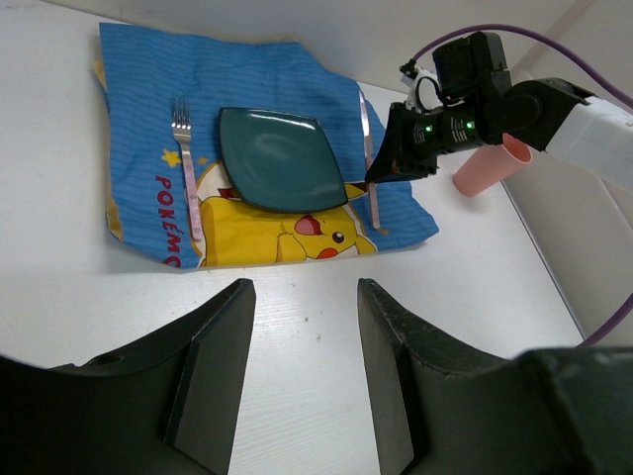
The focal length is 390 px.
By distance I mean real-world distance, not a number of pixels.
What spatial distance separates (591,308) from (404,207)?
46.4 centimetres

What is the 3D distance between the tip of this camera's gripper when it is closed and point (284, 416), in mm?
312

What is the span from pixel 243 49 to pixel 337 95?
171mm

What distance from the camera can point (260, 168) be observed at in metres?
0.53

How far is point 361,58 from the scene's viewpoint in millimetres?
752

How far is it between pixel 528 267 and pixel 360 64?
20.47 inches

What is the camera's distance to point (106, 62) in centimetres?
49.3

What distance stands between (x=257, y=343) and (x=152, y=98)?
0.34m

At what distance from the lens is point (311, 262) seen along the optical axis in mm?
522

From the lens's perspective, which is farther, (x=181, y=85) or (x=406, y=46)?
(x=406, y=46)

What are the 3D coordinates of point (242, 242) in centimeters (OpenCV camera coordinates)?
(-9.4, 0.0, 47.5)

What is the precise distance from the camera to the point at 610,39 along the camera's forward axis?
0.73 m

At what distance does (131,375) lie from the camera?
5.5cm

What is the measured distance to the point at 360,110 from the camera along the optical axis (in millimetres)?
692

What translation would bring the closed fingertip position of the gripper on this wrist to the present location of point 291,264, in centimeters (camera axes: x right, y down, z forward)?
(-3.1, 1.2, 35.7)

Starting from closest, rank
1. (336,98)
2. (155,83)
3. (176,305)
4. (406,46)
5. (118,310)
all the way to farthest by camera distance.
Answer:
(118,310) < (176,305) < (155,83) < (336,98) < (406,46)

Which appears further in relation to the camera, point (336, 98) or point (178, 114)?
point (336, 98)

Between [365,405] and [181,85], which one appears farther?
[181,85]

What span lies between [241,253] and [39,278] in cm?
20.3

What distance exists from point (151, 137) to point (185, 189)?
0.08 m

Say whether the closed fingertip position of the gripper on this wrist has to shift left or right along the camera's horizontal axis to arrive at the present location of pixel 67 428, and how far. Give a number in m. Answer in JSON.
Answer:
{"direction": "left", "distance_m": 0.024}

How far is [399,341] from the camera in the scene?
84mm

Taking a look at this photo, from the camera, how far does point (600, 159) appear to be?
362 millimetres

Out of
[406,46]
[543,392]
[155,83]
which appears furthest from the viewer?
[406,46]

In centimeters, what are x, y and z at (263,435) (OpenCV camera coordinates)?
(-5.7, 19.6, 39.1)

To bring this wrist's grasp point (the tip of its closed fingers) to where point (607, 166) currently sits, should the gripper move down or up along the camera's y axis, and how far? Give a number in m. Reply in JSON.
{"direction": "up", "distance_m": 0.088}

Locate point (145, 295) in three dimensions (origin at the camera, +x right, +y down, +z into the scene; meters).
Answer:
(-0.182, 0.055, 0.405)
